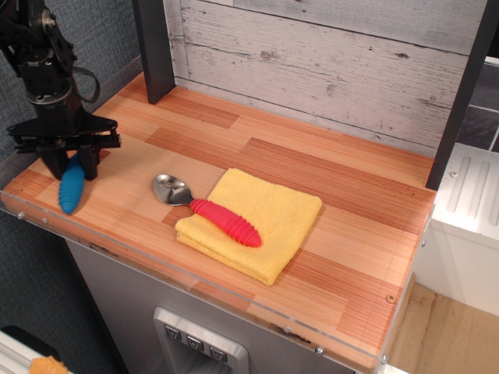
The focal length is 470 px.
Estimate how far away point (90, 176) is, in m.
0.493
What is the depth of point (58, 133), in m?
0.448
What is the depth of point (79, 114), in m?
0.467
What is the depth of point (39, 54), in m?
0.398
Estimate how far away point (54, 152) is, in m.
0.465
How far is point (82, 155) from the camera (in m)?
0.468
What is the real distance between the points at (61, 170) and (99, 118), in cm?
7.0
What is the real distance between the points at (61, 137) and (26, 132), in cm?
3.3
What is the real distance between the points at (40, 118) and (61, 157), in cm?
6.5
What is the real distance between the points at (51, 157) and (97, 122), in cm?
5.8
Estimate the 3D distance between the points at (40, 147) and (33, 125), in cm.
2.3
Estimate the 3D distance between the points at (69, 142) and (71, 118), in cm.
3.8
